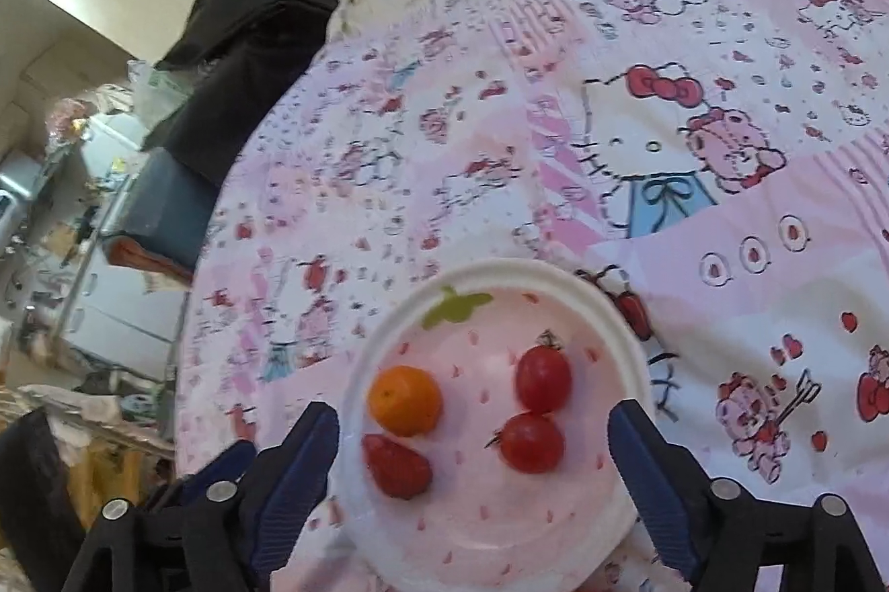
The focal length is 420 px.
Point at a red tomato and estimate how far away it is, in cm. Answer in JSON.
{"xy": [543, 373], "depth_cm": 20.0}
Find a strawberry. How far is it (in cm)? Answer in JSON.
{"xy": [401, 473], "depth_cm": 21.9}
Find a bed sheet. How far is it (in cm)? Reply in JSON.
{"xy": [742, 94], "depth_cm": 18.5}
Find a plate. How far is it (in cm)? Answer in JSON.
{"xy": [495, 539], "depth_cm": 19.7}
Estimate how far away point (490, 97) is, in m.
0.330
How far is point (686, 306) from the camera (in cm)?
17.2
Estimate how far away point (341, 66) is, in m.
0.581
